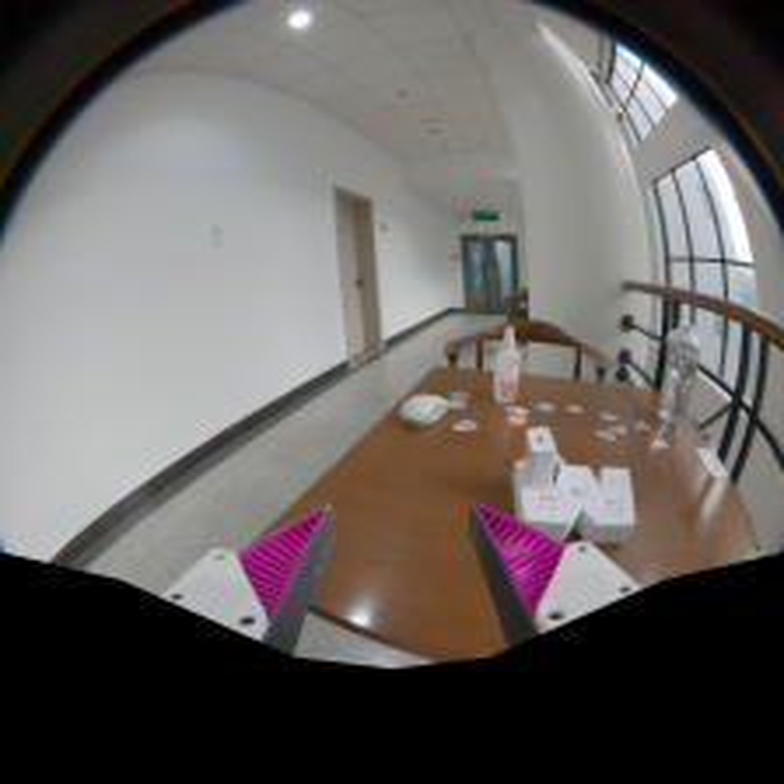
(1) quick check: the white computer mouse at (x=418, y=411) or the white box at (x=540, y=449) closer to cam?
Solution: The white box.
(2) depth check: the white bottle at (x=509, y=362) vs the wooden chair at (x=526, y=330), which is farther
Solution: The wooden chair.
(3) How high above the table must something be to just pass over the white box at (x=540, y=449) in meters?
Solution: 0.09 meters.
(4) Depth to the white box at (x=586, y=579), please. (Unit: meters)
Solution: 0.06 meters.
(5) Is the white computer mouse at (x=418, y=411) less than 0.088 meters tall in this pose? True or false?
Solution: True.
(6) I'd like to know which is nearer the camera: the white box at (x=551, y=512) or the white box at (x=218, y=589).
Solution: The white box at (x=218, y=589).
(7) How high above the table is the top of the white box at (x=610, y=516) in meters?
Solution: 0.03 meters.
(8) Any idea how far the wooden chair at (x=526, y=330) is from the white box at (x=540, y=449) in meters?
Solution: 1.07 meters.
